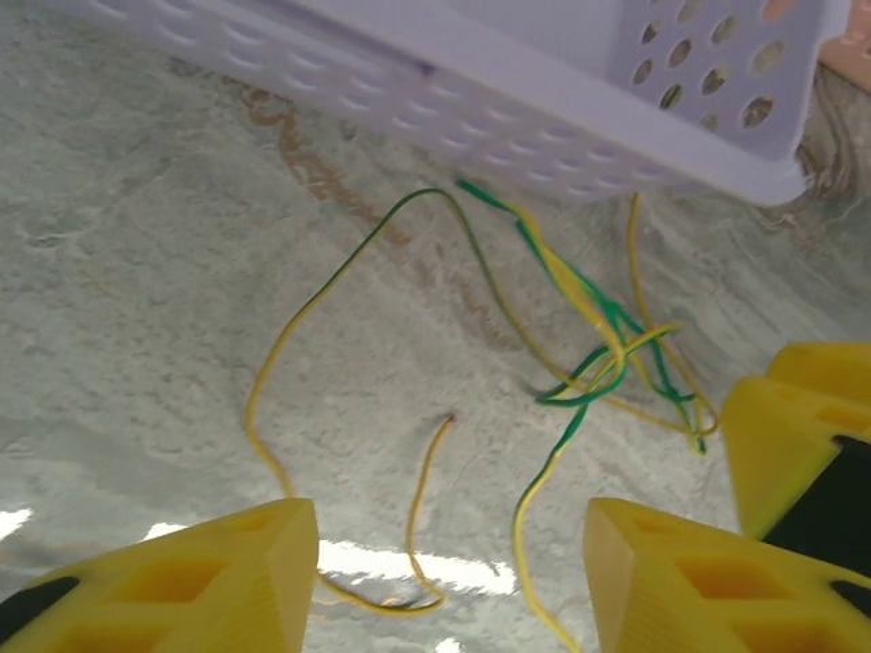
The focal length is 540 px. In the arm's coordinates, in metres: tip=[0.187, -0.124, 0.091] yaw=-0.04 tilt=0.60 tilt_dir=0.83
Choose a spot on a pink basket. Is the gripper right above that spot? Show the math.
Pink basket: pixel (845, 55)
Spot straight below the gripper: (345, 439)
Error right in the picture ≈ 0.217 m
Error up in the picture ≈ 0.154 m
Picture right, in the arm's axes = (cos(yaw), sin(yaw)) = (cos(-0.04), sin(-0.04)) = (0.999, -0.040)
Picture up, in the arm's axes = (-sin(yaw), cos(yaw)) = (0.040, 0.999)
Move = error right × picture right + error up × picture up = 0.217 × (0.999, -0.040) + 0.154 × (0.040, 0.999) = (0.223, 0.145) m
Goal = tip + move = (0.187, -0.124) + (0.223, 0.145) = (0.410, 0.021) m
Distance to move = √(0.223² + 0.145²) = 0.266 m
Lined up (within 0.02 m)? 0.266 ≥ 0.02, so no
